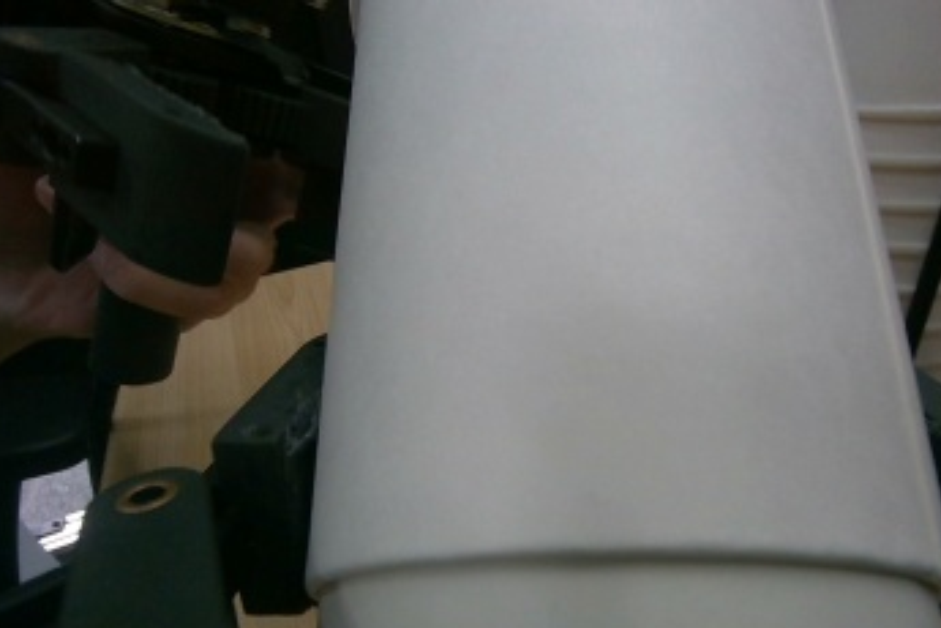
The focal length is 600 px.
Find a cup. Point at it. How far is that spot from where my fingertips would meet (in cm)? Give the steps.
Where the fingertips would meet: pixel (580, 361), depth ≈ 11.2 cm
Cup: pixel (612, 298), depth ≈ 6.0 cm
Forward = object depth - fingertip depth = 6.0 - 11.2 = -5.2 cm
Right of the fingertips ≈ -0.1 cm
Down from the fingertips ≈ -0.9 cm
Distance = √(forward² + right² + down²) = √((-5.2)² + (-0.1)² + (-0.9)²) = 5.3 cm
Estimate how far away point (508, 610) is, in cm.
5.3
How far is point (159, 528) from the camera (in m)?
0.062
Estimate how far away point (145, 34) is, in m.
0.134
